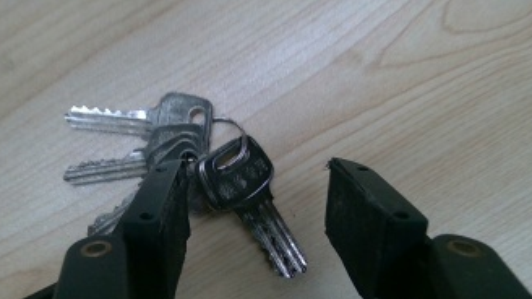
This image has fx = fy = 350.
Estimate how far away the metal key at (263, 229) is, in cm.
12.2
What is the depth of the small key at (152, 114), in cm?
12.6
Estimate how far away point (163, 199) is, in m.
0.08
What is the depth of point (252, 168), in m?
0.12
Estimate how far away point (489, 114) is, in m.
0.12
